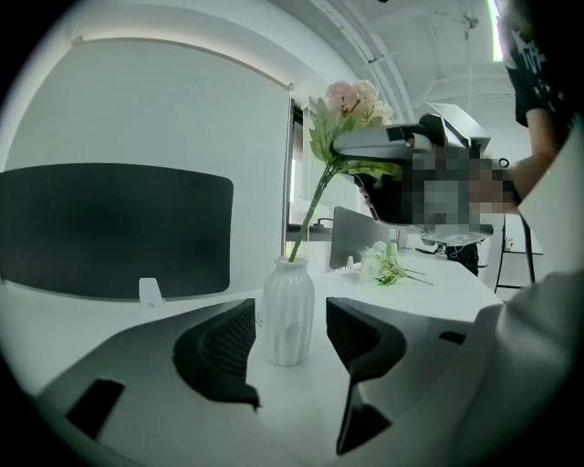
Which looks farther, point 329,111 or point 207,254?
point 207,254

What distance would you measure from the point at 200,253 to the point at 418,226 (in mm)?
332

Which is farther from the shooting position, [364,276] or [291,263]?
[364,276]

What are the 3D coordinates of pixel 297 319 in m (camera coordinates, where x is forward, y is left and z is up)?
(0.126, -0.006, -0.088)

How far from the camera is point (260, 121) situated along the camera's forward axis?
0.47 m

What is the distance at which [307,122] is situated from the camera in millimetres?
708

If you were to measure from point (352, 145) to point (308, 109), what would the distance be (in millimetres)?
902

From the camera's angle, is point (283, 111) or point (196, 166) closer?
point (196, 166)

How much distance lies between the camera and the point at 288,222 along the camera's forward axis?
0.73 m

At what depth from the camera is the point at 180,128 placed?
0.964ft

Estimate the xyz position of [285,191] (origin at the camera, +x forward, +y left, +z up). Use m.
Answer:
(0.575, 0.030, 0.181)

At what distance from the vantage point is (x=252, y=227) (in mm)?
481

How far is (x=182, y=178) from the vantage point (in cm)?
19.8

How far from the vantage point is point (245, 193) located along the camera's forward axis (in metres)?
0.46

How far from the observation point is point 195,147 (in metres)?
0.34

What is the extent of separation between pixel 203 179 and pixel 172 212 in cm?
8.3

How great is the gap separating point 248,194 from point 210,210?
0.820ft

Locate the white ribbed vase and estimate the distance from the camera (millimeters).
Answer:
(288, 296), 128 millimeters

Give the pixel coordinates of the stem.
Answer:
[311, 206]
